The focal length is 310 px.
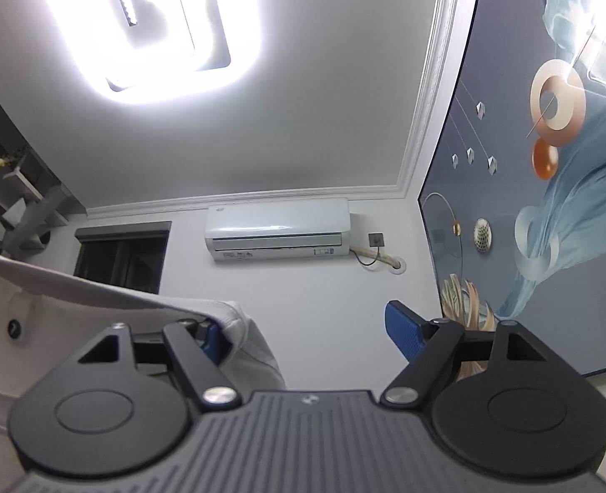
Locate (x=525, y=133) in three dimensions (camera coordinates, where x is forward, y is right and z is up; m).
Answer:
(0.572, 0.538, 0.270)

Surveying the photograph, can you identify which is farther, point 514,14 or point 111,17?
point 111,17

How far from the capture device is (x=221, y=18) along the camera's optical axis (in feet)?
2.897

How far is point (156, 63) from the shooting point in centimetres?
102.9

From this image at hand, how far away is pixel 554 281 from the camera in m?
0.505

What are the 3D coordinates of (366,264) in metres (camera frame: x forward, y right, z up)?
(1.698, 0.353, -0.098)

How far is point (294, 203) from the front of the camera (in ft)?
5.564

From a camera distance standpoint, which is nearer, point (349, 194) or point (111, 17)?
point (111, 17)

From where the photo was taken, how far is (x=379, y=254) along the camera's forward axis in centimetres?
171.2

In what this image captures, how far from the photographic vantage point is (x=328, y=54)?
109.2cm

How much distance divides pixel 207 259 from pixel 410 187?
1283mm

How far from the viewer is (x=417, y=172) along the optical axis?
1.588 metres

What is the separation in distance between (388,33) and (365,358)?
4.858 feet

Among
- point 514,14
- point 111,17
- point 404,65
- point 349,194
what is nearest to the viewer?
point 514,14

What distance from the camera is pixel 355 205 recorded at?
1872 mm

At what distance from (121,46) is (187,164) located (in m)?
0.844

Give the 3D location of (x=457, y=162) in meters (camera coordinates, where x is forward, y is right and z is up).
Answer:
(1.000, 0.563, 0.302)

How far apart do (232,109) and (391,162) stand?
3.016ft

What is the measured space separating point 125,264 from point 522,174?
227.6 centimetres

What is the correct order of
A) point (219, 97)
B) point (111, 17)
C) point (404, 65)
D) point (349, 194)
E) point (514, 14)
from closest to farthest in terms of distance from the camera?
point (514, 14), point (111, 17), point (404, 65), point (219, 97), point (349, 194)

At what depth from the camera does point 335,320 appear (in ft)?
5.132

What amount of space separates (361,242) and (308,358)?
71.5 cm
